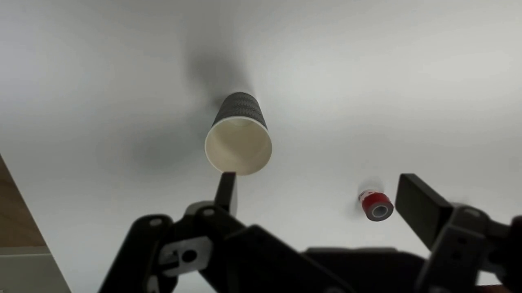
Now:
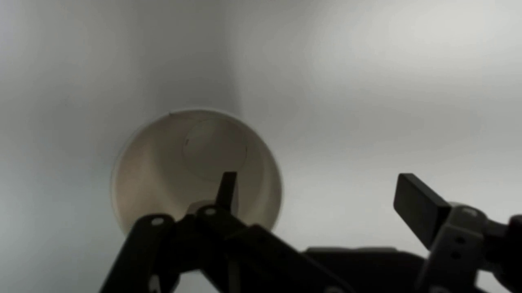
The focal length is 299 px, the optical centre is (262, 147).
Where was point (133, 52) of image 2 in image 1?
[187, 59]
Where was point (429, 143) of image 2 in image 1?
[369, 89]
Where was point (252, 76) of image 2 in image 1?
[257, 63]
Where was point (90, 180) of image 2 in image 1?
[176, 130]
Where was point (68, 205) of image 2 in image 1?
[168, 143]
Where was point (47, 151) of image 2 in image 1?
[152, 118]
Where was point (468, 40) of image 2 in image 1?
[393, 21]
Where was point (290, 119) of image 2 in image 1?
[282, 85]
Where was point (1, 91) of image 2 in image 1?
[123, 90]
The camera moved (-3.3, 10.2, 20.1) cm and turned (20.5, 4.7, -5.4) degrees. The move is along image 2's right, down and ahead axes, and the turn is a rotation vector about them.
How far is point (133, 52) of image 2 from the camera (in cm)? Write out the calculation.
Same point in image 1: (187, 59)
Lens distortion: small
Corrected for the turn = (187, 59) rotated by (-20.5, -4.7, 5.4) degrees = (168, 160)
Disparity in y = 160 - 52 = 108 px
Pixels from centre = 160 - 147 = 13 px
Depth = (focal length * move down - pixels from centre * move ahead) / disparity = (299 * 10.2 - 13 * 20.1) / 108 = (3049.8 - 261.3) / 108 = 2788.5 / 108 = 25.8 cm
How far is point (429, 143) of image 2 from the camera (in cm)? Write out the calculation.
Same point in image 1: (369, 89)
Lens distortion: small
Corrected for the turn = (369, 89) rotated by (-20.5, -4.7, 5.4) degrees = (342, 206)
Disparity in x = 342 - 429 = -87 px
Pixels from centre = 342 - 262 = 80 px
Depth = (focal length * move right - pixels from centre * move ahead) / disparity = (299 * (-3.3) - 80 * 20.1) / (-87) = (-986.7 - 1608) / (-87) = -2594.7 / (-87) = 29.8 cm
